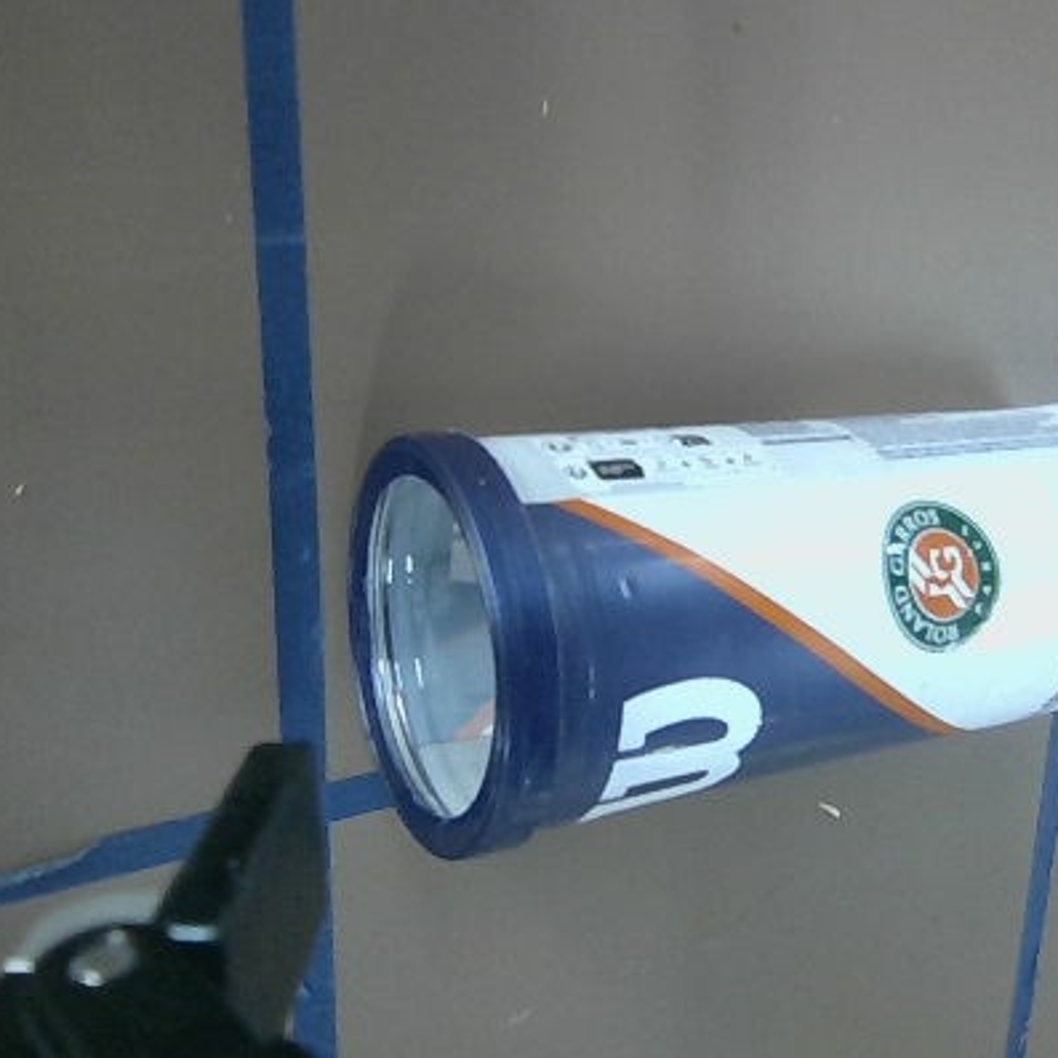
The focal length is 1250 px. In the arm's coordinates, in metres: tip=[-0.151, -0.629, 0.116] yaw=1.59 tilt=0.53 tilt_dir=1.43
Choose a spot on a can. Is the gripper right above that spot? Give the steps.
Can: at (608, 622)
Going straight down, the gripper lands at: (523, 623)
Error right in the picture ≈ 0.015 m
Error up in the picture ≈ -0.003 m
Picture right, in the arm's axes = (cos(yaw), sin(yaw)) = (cos(1.59), sin(1.59)) = (-0.019, 1.000)
Picture up, in the arm's axes = (-sin(yaw), cos(yaw)) = (-1.000, -0.019)
Move = error right × picture right + error up × picture up = 0.015 × (-0.019, 1.000) + (-0.003) × (-1.000, -0.019) = (0.003, 0.015) m
Goal = tip + move = (-0.151, -0.629) + (0.003, 0.015) = (-0.148, -0.614) m
Length of the move = √(0.003² + 0.015²) = 0.015 m
Lined up (within 0.02 m)? 0.015 < 0.02, so yes
